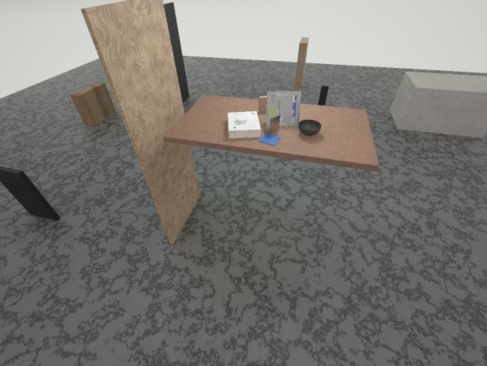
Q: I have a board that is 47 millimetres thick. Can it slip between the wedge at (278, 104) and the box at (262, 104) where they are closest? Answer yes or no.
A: Yes.
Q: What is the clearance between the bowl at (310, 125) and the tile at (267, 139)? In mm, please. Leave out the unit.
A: 89
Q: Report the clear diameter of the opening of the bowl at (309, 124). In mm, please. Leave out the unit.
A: 99
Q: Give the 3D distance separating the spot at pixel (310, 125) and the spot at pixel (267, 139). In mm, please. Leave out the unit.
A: 229
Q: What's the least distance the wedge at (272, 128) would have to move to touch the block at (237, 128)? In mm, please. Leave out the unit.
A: 20
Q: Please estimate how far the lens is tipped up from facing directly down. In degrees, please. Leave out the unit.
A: 48
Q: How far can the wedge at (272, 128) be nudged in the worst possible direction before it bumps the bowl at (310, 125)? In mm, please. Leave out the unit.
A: 87
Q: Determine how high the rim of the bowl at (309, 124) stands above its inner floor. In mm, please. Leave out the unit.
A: 39
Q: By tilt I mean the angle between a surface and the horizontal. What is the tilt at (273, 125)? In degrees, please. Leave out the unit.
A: 90
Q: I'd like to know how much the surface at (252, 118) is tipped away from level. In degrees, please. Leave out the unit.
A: 1
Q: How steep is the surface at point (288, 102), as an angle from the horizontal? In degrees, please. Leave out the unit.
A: 71
